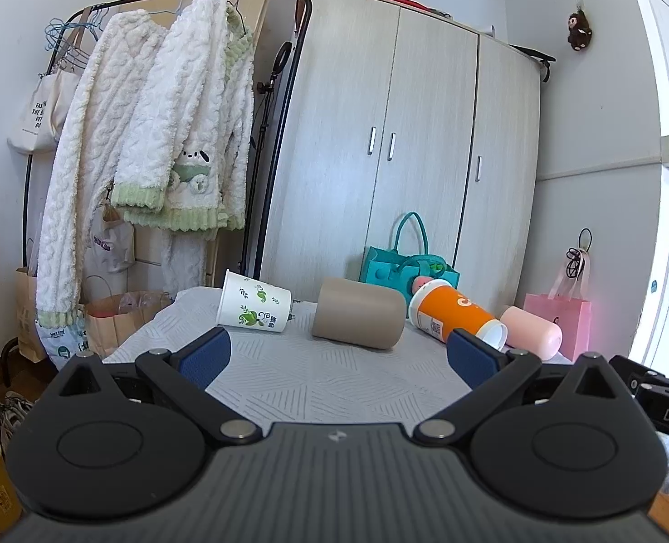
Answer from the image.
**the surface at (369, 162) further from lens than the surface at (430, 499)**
yes

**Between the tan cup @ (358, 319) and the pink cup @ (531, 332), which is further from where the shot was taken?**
pink cup

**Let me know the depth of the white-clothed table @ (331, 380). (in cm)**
30.7

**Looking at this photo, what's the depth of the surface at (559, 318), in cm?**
91.4

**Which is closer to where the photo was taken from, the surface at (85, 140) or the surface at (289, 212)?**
surface at (85, 140)

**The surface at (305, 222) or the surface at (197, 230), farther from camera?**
surface at (305, 222)

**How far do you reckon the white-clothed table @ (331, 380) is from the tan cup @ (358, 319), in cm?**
9.2

